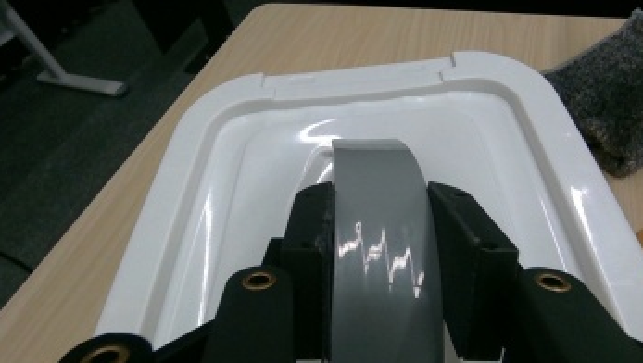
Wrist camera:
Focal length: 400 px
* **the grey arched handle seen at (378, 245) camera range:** 9 centimetres
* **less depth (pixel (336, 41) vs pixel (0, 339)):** pixel (0, 339)
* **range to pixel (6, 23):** 167 centimetres
